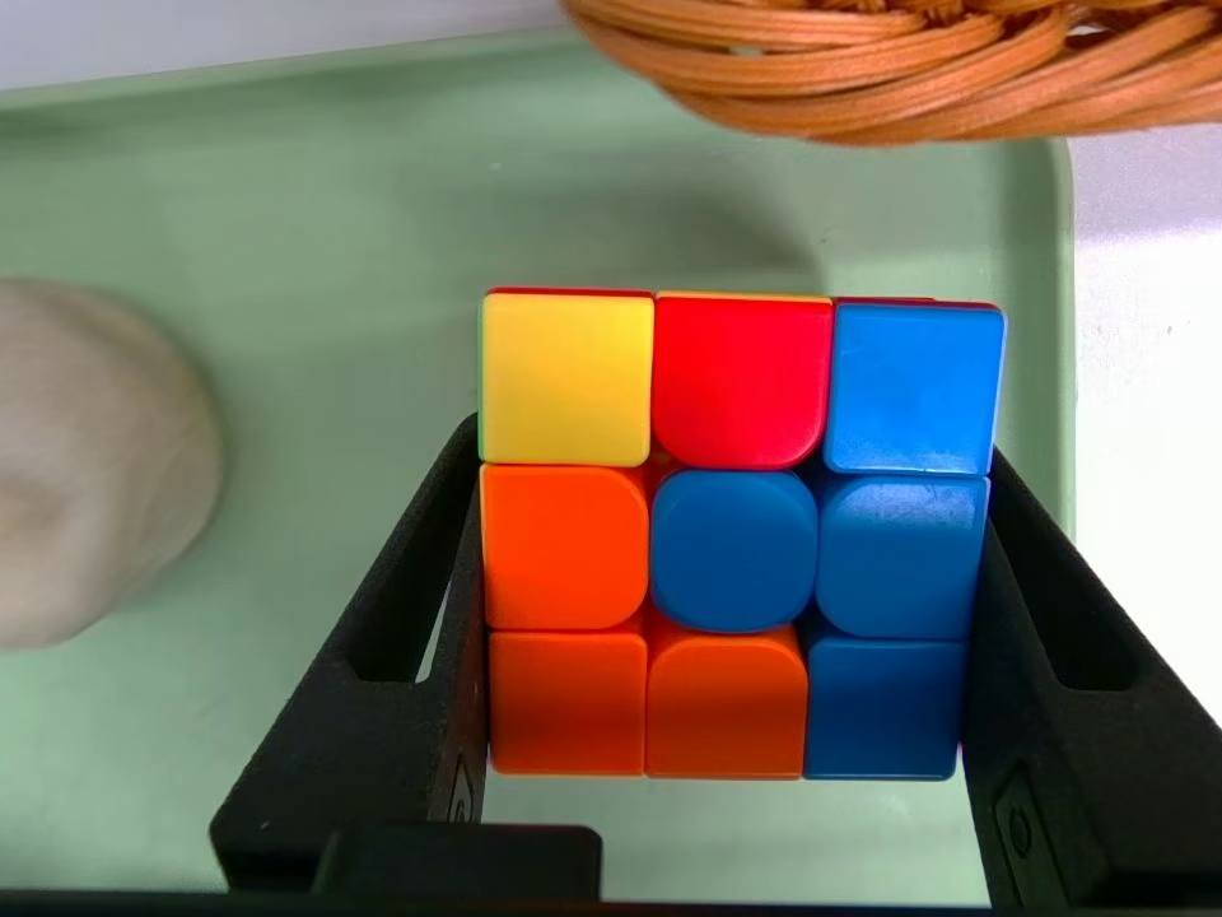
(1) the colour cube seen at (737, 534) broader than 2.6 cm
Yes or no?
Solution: yes
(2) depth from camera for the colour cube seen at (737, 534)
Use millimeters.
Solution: 97 mm
